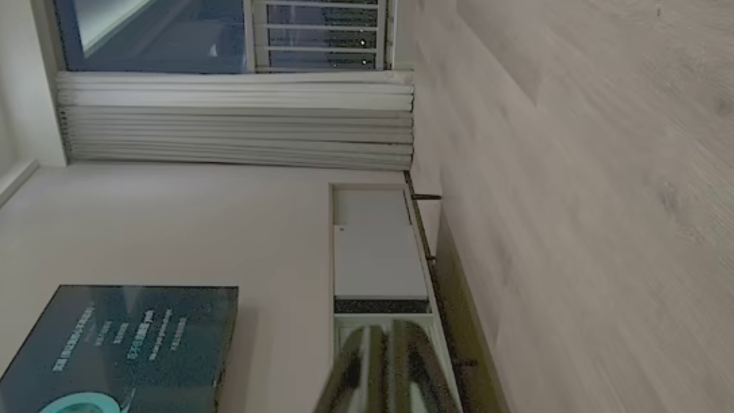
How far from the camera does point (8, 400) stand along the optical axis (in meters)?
2.26

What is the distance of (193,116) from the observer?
4.17 m

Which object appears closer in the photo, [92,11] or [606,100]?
[606,100]

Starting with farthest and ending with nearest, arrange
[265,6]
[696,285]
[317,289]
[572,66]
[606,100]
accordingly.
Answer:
[265,6], [317,289], [572,66], [606,100], [696,285]

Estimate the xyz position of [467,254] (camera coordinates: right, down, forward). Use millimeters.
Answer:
(381, 185, 2524)

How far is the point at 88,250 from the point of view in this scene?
3326mm

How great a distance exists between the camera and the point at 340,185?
2998 millimetres

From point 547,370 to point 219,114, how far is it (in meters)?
3.05

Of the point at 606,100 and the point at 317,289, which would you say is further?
the point at 317,289

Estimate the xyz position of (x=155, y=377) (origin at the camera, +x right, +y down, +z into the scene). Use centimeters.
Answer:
(-73.9, 60.2, 234.6)

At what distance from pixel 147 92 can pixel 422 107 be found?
5.622 ft

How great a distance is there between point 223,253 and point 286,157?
1082mm

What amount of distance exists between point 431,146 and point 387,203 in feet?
2.31

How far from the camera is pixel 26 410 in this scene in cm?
220.7

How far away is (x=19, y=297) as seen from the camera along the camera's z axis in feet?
9.77

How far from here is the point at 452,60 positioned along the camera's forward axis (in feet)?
9.32

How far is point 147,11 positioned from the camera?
4335mm

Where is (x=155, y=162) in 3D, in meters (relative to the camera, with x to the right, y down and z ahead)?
(-1.338, -0.271, 4.307)

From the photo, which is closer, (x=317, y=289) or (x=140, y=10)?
(x=317, y=289)

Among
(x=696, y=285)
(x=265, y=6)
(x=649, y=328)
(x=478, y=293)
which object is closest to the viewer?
(x=696, y=285)

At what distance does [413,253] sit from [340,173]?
1746mm

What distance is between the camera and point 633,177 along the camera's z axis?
3.731ft

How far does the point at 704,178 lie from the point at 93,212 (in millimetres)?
3430
